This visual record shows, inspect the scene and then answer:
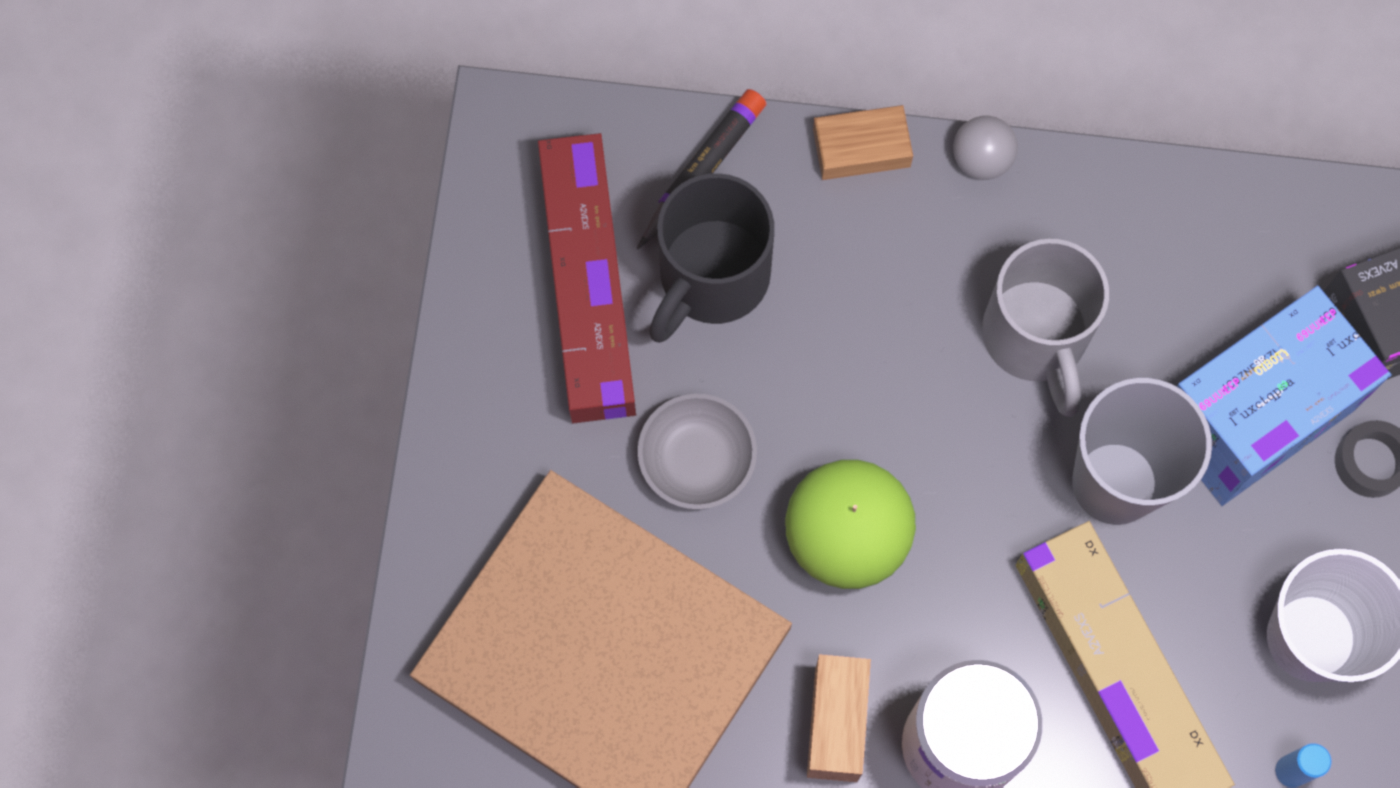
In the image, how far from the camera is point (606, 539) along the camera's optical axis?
4.756ft

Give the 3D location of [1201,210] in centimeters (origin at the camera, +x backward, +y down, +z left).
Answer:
(-153.5, -12.3, -33.7)

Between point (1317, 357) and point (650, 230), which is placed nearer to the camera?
point (1317, 357)

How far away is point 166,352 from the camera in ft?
7.275

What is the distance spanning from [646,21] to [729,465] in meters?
0.935

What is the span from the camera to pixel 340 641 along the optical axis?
213.9 centimetres

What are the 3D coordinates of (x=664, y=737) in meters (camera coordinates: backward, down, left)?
(-1.415, 0.213, 0.022)

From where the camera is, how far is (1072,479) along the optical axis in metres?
1.481

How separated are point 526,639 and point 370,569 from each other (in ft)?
2.473

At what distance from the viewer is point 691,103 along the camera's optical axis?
1557 mm

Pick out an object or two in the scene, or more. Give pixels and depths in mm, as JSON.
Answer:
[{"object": "marker", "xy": [713, 149], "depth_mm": 1529}, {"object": "ball", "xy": [985, 147], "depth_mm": 1503}]

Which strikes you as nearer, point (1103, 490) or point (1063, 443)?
point (1103, 490)

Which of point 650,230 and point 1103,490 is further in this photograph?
point 650,230

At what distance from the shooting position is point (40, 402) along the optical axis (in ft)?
7.231

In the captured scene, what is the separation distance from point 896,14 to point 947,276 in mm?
850

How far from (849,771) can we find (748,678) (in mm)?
89

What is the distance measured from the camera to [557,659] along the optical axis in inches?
56.25

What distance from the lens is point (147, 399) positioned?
86.79 inches
